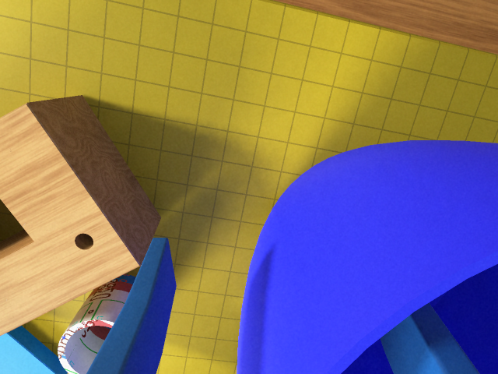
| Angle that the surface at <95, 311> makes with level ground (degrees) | 89° |
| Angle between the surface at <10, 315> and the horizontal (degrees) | 0° |
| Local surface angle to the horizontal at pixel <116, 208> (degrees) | 90° |
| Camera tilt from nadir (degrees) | 18° |
